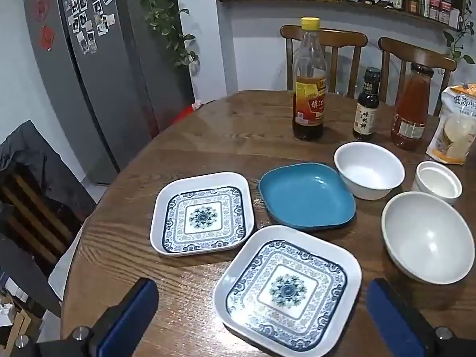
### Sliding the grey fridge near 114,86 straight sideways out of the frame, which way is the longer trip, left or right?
right

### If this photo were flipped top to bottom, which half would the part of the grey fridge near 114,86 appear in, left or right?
left

